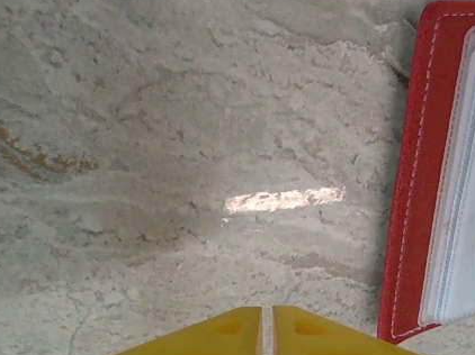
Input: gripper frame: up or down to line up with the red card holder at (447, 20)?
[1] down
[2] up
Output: [2] up
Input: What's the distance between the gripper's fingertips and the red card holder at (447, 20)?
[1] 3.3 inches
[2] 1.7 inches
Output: [1] 3.3 inches
